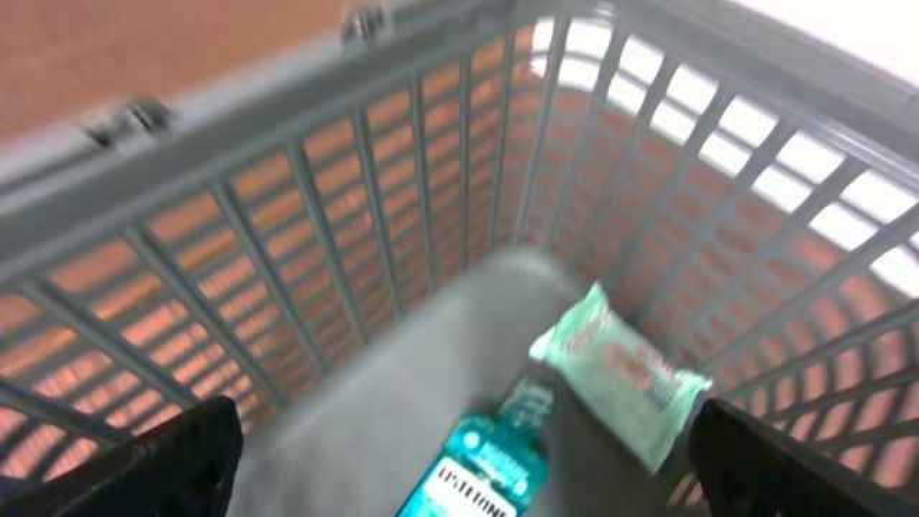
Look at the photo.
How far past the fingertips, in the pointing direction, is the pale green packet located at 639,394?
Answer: ~19.2 cm
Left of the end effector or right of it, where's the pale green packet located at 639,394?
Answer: right
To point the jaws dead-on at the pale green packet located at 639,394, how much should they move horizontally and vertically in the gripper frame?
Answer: right by 13.0 cm; down by 16.6 cm
